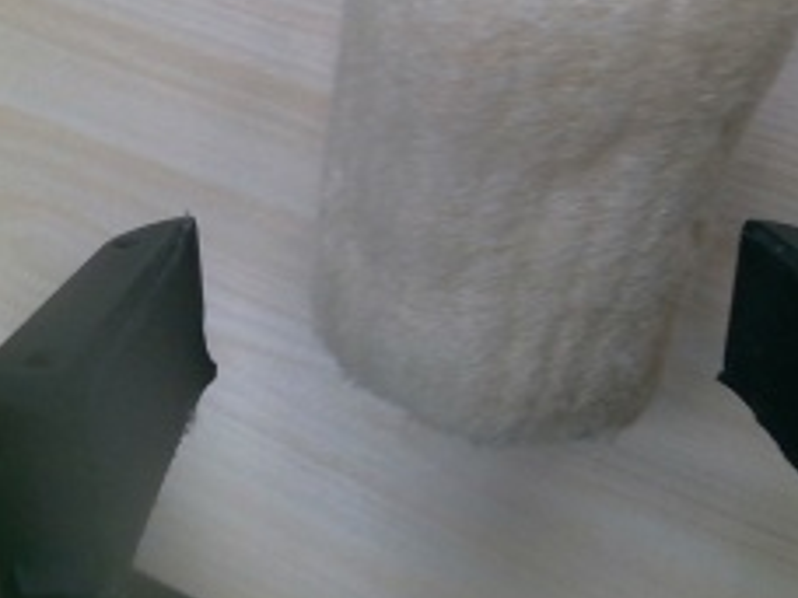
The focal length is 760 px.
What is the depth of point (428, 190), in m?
0.105
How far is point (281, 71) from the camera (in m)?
0.168
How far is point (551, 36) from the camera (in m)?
0.091
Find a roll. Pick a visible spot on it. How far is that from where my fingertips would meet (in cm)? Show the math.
Where the fingertips would meet: pixel (458, 260), depth ≈ 11.2 cm
Roll: pixel (551, 166), depth ≈ 9.8 cm
Forward = object depth - fingertip depth = 9.8 - 11.2 = -1.4 cm
Right of the fingertips ≈ 1.1 cm
Down from the fingertips ≈ -1.3 cm
Total distance = √(forward² + right² + down²) = √((-1.4)² + 1.1² + (-1.3)²) = 2.2 cm
